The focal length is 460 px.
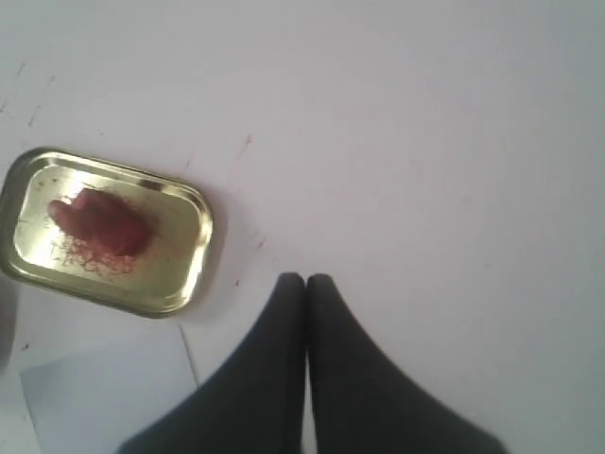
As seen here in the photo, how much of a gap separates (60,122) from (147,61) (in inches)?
2.70

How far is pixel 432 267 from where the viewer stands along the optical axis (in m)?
0.281

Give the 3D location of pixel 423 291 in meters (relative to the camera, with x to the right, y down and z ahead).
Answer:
(0.073, 0.052, 0.280)

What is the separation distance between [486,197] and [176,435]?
0.858ft

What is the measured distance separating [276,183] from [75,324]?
0.497ft

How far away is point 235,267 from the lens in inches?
11.36

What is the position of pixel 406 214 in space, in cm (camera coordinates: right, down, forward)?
(6.4, 0.5, 28.6)

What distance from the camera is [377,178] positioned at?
11.41 inches

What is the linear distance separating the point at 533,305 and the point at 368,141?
137 mm

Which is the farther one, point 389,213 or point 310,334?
point 389,213

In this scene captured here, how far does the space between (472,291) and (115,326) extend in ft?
0.712

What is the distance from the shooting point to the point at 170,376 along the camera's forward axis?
0.283 metres

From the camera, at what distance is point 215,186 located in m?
0.295

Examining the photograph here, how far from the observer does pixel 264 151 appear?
11.65 inches

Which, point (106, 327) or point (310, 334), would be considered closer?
point (310, 334)

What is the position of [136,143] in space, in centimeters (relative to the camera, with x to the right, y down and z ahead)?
(-10.6, -4.0, 30.1)

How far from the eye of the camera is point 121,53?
309 millimetres

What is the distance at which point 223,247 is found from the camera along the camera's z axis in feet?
0.953

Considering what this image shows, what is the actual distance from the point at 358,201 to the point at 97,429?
209 millimetres

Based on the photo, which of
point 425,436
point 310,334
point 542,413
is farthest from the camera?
point 542,413

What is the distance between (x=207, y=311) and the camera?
28.7 centimetres

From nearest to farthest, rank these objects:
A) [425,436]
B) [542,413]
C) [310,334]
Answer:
[425,436]
[310,334]
[542,413]
